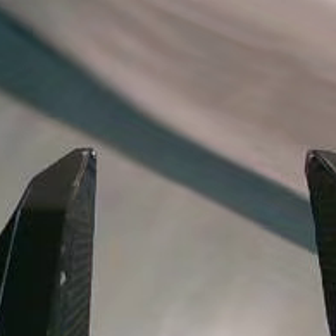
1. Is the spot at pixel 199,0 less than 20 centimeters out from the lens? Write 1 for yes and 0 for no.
0
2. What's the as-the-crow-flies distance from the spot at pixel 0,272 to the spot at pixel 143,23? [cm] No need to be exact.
45 centimeters
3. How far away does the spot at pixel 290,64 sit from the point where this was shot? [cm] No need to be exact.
48 centimeters
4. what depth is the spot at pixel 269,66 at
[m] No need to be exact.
0.49 meters
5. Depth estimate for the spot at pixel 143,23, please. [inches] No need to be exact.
20 inches
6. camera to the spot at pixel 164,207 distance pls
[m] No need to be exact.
0.85 meters
